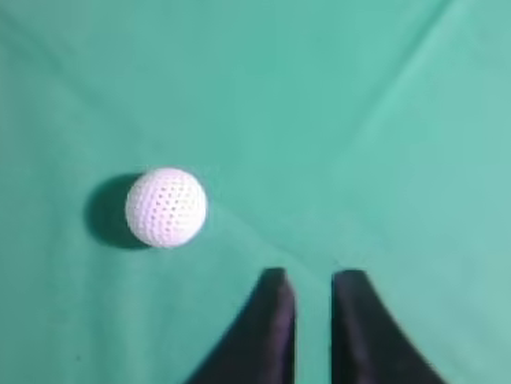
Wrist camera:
(1) Give me the depth of the ball. I need it in m.
Solution: Around 0.318 m
(2) Edge to edge, how wide is the ball, in m?
Solution: Around 0.041 m
